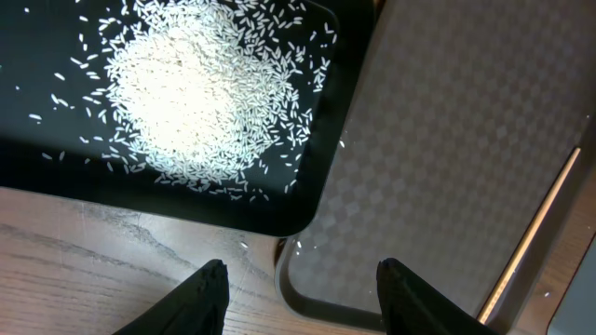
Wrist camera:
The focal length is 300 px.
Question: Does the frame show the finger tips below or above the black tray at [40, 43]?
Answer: below

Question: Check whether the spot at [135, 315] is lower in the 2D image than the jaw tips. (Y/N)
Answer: Y

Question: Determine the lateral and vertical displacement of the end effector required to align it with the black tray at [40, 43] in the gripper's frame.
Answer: left: 16.5 cm / up: 6.0 cm

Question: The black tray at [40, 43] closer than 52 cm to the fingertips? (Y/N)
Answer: Y

